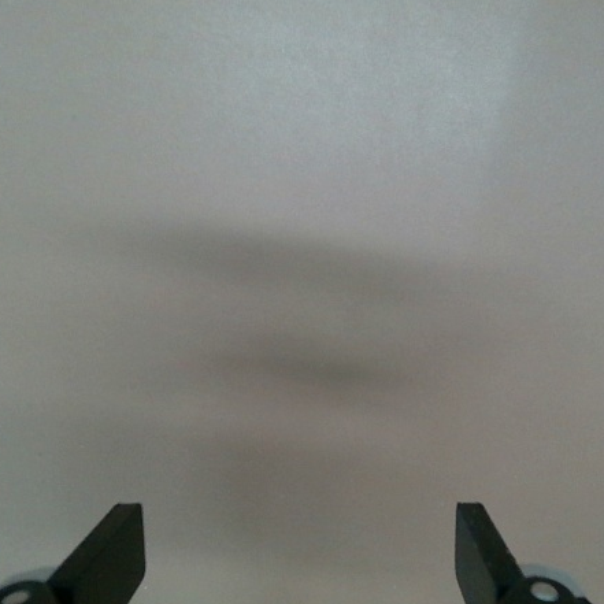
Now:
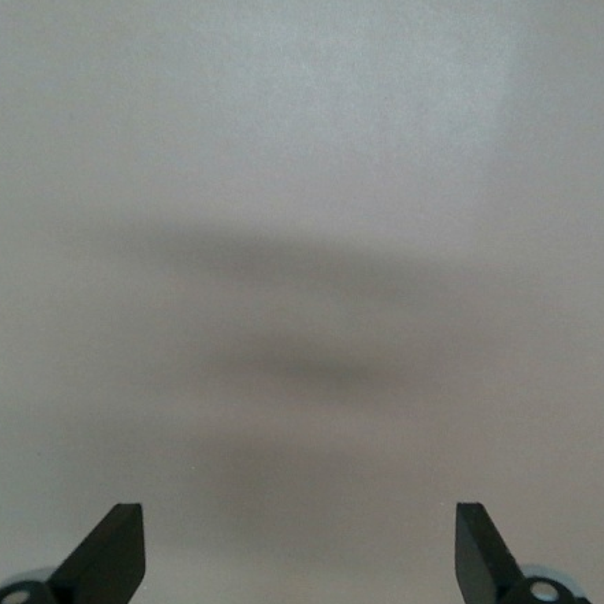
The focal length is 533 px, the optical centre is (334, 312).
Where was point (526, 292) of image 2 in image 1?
[526, 293]
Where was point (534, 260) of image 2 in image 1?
[535, 261]
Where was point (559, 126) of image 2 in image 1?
[559, 128]
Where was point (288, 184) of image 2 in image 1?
[289, 184]
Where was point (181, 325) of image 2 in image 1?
[182, 325]
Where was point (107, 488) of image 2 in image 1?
[107, 487]
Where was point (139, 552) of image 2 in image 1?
on the gripper
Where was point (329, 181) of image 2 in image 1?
[330, 182]
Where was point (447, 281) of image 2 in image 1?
[447, 282]
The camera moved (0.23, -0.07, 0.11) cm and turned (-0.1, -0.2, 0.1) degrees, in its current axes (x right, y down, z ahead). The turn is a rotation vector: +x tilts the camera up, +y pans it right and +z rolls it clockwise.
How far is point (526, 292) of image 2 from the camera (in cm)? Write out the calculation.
Match in image 1: (526, 293)
Lens distortion: small
Without the rotation = (526, 293) rotated by (0.1, 0.2, -0.1) degrees = (528, 292)
Shift in x = 528 - 526 = 2 px, too small to triangulate
Estimated depth ≈ 44.4 cm
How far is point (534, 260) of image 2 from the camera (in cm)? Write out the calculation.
Match in image 1: (535, 261)
Lens distortion: small
Without the rotation = (535, 261) rotated by (0.1, 0.2, -0.1) degrees = (537, 260)
Shift in x = 537 - 534 = 3 px, too small to triangulate
Estimated depth ≈ 43.6 cm
